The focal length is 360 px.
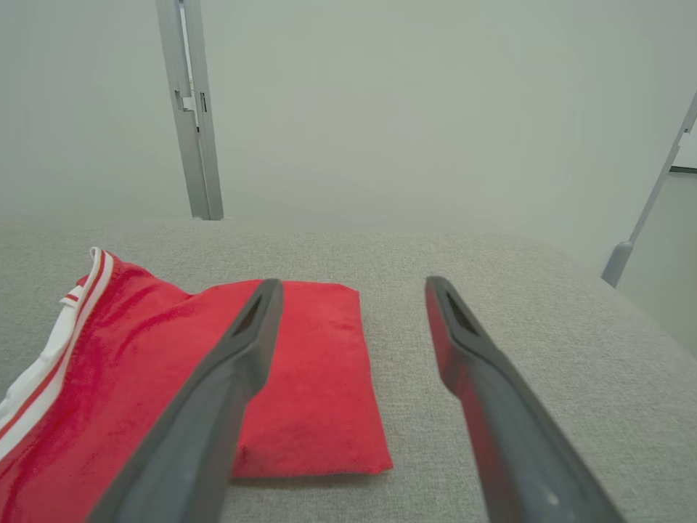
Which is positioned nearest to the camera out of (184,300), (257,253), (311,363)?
(311,363)

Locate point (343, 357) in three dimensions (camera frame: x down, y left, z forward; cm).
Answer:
(6.4, 0.4, 23.6)

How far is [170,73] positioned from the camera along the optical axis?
67.1 centimetres

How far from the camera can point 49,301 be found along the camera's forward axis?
1.002 feet

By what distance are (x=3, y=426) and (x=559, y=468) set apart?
23.7cm

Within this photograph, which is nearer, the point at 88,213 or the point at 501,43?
the point at 501,43

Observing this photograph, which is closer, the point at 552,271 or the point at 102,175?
the point at 552,271

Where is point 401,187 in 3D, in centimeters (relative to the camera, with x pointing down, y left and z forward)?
(-16.3, -11.7, 78.7)

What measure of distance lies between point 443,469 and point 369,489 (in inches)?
1.81

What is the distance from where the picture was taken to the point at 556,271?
1.449ft

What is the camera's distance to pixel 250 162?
29.81 inches

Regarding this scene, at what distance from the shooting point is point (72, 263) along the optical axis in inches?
14.20

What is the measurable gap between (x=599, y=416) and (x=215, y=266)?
0.355 m

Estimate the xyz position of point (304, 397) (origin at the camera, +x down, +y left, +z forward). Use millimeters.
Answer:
(79, 26, 208)

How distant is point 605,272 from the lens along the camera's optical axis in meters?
0.896

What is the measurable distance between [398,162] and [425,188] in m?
0.085

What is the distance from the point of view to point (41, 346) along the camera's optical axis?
260mm

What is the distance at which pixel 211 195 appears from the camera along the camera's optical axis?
0.793 meters

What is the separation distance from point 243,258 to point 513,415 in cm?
35.9

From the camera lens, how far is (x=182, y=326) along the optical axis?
0.800 feet

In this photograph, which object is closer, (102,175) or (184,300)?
(184,300)

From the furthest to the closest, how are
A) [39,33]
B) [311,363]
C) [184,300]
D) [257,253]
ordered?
[39,33], [257,253], [184,300], [311,363]

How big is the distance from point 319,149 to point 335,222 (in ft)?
0.548
